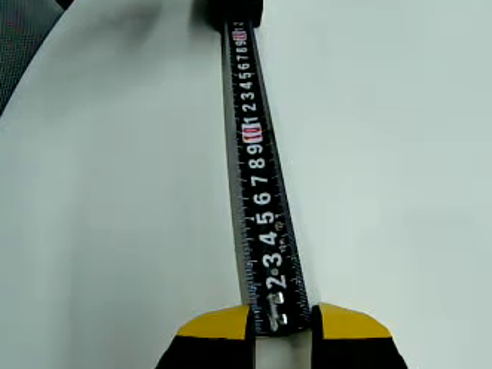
Q1. Determine the physical width of the tape measure near (278,304).
A1. 2.4 cm

